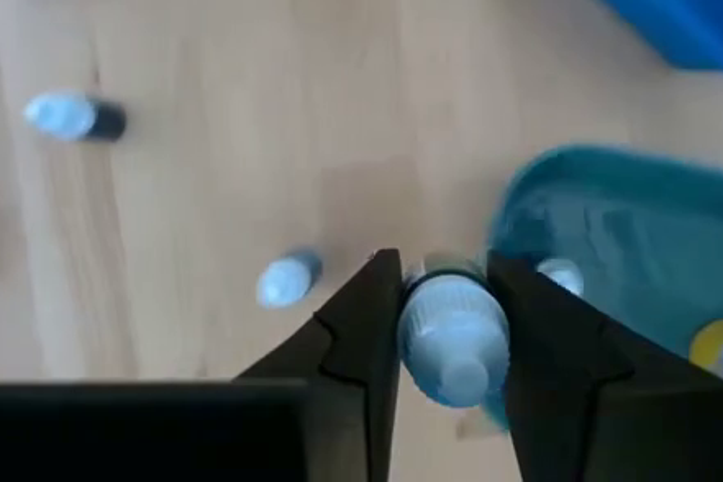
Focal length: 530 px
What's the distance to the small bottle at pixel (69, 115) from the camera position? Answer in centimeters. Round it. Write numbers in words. twenty-one centimetres
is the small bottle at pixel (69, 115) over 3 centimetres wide no
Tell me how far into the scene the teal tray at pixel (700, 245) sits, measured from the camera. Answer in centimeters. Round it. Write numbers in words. twenty-three centimetres
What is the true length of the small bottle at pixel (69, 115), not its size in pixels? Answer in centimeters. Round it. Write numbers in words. four centimetres
